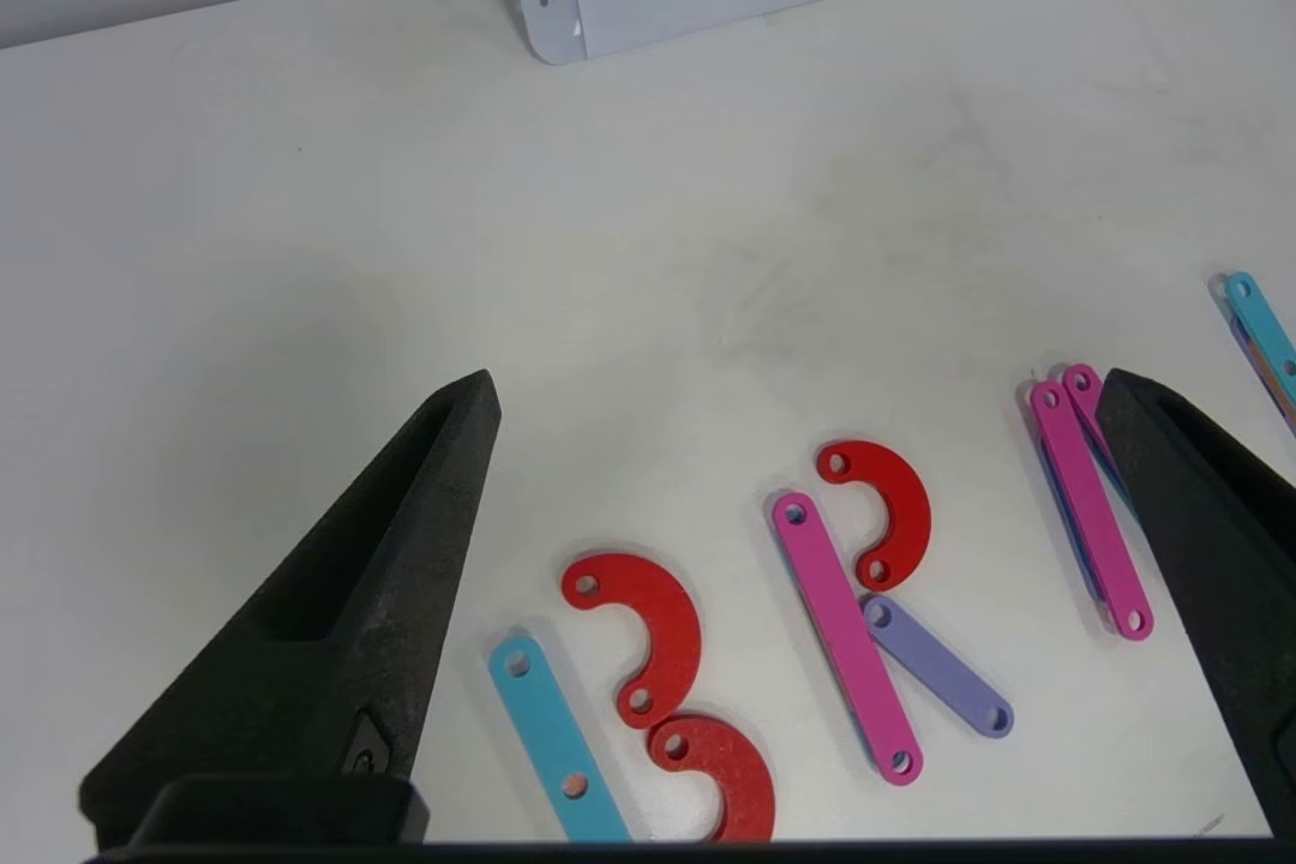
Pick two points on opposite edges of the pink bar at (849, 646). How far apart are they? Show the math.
Real size ~ 13.1 cm
Edge pixels: (785, 494), (907, 783)
Size in the image = sqrt((907 - 785)**2 + (783 - 494)**2) = 314 px
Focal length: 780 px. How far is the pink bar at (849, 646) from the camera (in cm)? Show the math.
Distance from the camera = focal length * real size / size in the image = 780 * 13.1 / 314 = 32.5 cm
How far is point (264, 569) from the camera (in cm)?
28.8
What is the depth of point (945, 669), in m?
0.341
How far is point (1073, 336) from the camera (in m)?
0.401
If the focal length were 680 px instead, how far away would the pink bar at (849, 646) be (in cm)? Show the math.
Distance from the camera = focal length * real size / size in the image = 680 * 13.1 / 314 = 28.4 cm
